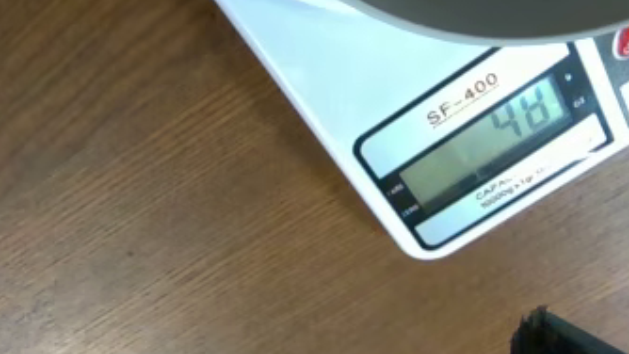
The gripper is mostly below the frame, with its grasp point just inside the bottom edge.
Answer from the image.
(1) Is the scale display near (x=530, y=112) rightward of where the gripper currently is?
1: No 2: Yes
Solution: 2
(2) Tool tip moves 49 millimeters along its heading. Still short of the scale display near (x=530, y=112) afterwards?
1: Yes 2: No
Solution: 1
